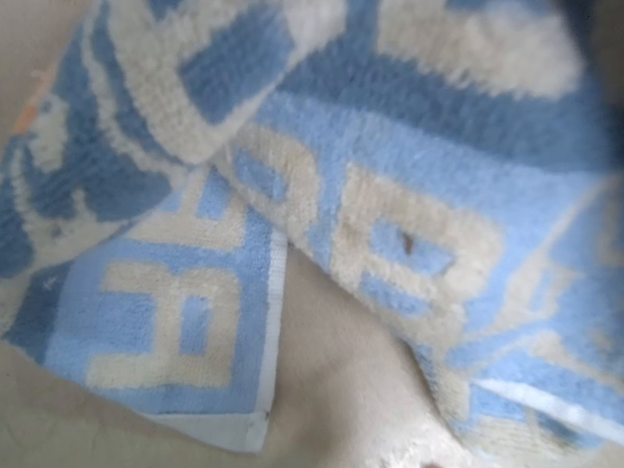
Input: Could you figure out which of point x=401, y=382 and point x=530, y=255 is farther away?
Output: Point x=401, y=382.
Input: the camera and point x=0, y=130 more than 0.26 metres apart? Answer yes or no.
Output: No.
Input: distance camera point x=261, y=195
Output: 0.087 metres.
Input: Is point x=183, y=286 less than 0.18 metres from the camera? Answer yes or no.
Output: Yes.
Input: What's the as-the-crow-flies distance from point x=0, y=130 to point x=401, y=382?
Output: 0.164 metres.
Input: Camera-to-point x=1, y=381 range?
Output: 0.112 metres.
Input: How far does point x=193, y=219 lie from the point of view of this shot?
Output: 0.118 metres.
